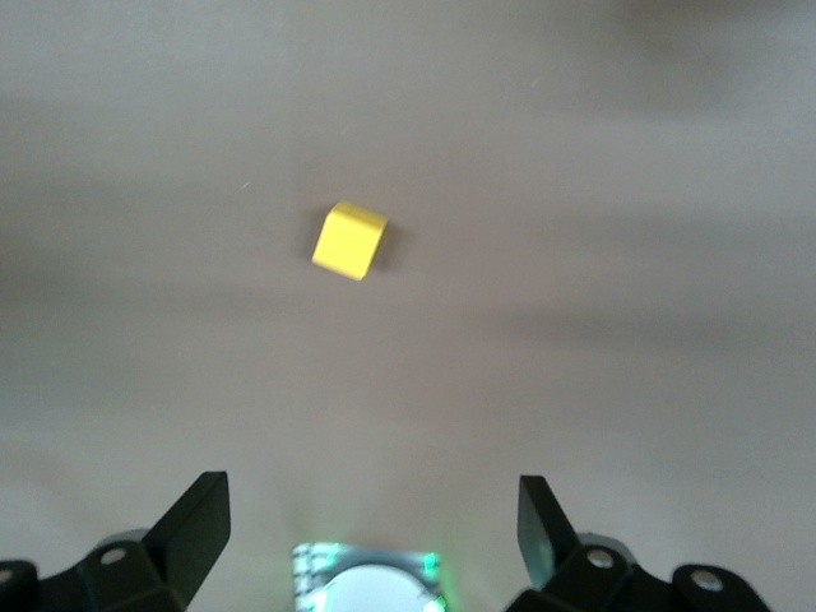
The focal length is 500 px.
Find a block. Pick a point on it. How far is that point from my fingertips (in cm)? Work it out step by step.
Where the fingertips would meet: pixel (378, 487), depth ~ 16.4 cm
Block: pixel (352, 228), depth ~ 44.2 cm
Forward = object depth - fingertip depth = 44.2 - 16.4 = 27.8 cm
Right of the fingertips ~ -4.2 cm
Down from the fingertips ~ -13.1 cm
Straight-line distance = sqrt(forward**2 + right**2 + down**2) = sqrt(27.8**2 + (-4.2)**2 + (-13.1)**2) = 31.0 cm
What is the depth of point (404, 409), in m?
0.575
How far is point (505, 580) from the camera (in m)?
0.677
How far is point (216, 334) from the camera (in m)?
0.550
